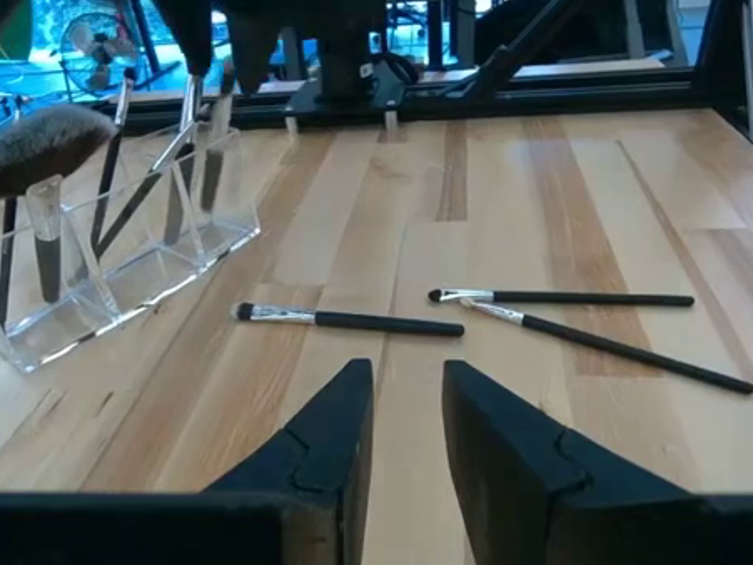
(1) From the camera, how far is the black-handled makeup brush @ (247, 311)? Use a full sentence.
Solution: The distance between the lens and the black-handled makeup brush @ (247, 311) is 33.0cm.
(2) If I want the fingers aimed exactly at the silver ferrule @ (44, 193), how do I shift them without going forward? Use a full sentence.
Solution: For a straight-on approach to the silver ferrule @ (44, 193), shift the end effector 17.1cm left and 1.1cm up.
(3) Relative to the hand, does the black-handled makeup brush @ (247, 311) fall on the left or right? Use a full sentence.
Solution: Measured against the claw, the black-handled makeup brush @ (247, 311) lies left.
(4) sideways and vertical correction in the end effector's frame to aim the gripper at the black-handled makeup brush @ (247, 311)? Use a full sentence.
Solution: In the gripper frame, pointing the fingers straight at the black-handled makeup brush @ (247, 311) calls for a shift of 8.0cm left and 6.8cm down.
